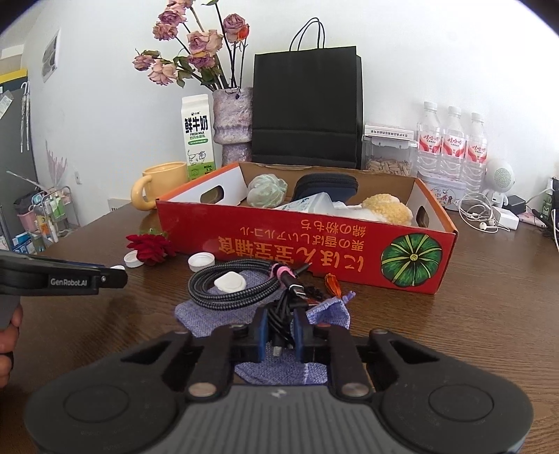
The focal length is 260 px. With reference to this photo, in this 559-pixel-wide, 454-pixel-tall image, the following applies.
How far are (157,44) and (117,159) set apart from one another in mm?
571

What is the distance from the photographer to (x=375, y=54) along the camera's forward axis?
1.530 ft

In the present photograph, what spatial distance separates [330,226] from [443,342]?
0.473ft

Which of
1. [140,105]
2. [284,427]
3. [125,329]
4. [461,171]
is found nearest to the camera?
[284,427]

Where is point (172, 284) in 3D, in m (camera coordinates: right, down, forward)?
(-0.113, 0.034, 0.256)

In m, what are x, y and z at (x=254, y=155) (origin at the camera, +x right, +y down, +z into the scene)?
(-0.063, -0.238, 0.612)

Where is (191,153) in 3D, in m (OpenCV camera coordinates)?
(-0.226, -0.252, 0.601)

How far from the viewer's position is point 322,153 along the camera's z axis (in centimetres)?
54.1

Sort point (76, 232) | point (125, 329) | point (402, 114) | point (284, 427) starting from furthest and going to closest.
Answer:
point (402, 114) > point (76, 232) > point (125, 329) > point (284, 427)

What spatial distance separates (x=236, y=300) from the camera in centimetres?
21.0

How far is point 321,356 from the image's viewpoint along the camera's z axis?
8.5 cm

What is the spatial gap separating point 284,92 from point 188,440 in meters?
0.62

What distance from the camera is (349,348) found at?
3.05 inches

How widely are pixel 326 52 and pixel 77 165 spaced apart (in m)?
1.54

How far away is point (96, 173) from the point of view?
110.9 cm

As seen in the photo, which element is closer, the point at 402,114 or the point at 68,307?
the point at 68,307

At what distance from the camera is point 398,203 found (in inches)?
11.23

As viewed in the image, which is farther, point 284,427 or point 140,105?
point 140,105

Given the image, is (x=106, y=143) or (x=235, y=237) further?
(x=106, y=143)

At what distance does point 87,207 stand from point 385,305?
5.618 ft

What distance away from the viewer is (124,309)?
218 millimetres

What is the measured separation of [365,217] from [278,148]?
1.245 ft

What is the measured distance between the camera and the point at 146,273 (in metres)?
0.27
